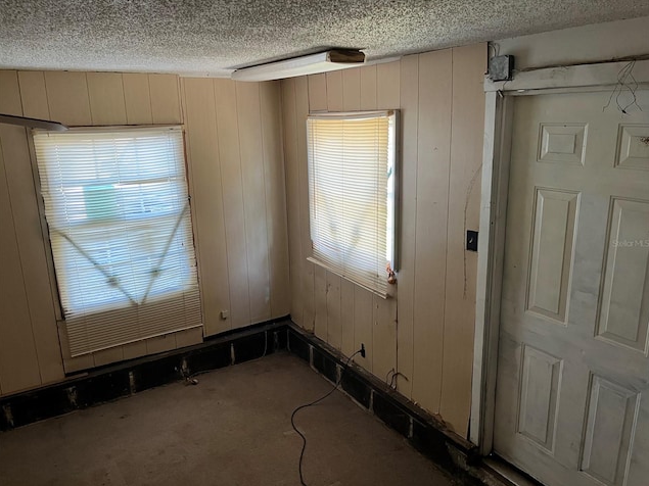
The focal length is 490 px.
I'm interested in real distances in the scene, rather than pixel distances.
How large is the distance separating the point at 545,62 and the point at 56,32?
186 cm

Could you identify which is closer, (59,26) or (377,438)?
(59,26)

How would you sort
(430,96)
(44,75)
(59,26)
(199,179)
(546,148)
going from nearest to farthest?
(59,26), (546,148), (430,96), (44,75), (199,179)

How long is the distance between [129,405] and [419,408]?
6.88 feet

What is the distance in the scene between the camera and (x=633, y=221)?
188 cm

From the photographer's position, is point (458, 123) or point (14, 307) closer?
point (458, 123)

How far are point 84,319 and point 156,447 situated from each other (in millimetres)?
1070

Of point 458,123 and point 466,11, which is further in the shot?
point 458,123

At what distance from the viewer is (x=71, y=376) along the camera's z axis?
11.5 feet

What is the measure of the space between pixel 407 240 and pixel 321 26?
1613mm

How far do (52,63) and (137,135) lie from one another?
834 millimetres

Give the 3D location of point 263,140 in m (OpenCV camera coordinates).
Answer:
(-0.50, -0.84, 3.99)

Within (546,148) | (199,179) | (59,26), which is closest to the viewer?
(59,26)

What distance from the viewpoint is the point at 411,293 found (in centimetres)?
299

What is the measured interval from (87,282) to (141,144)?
3.45ft

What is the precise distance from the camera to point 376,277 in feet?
10.6

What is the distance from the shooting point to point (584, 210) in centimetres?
204

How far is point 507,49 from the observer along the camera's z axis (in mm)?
2188

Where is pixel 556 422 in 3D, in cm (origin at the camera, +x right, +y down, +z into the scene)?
(110, 85, 232)

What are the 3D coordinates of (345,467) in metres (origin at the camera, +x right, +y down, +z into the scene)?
(0.13, 1.34, 2.91)

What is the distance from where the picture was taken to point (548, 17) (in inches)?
64.9

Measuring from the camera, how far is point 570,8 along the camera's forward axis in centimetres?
149

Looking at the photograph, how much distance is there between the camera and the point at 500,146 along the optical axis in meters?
2.29
